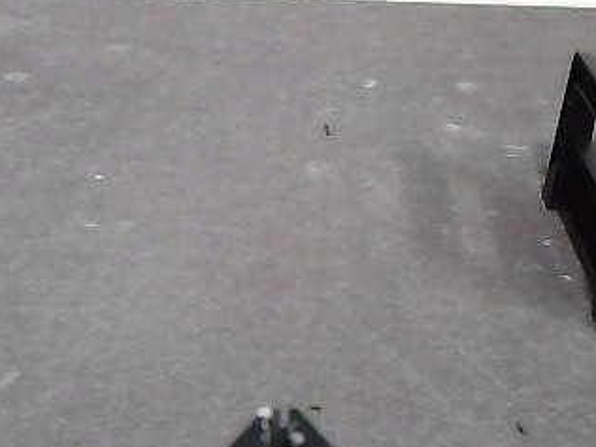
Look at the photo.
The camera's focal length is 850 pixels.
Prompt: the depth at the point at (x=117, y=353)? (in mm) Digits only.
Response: 330

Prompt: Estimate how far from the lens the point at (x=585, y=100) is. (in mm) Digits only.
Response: 414

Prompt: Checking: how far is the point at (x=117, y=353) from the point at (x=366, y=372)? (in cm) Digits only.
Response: 9.7

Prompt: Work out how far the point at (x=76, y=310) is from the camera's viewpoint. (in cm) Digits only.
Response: 35.3

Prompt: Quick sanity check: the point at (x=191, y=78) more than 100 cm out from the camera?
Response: no

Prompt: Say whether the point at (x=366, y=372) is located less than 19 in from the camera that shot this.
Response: yes

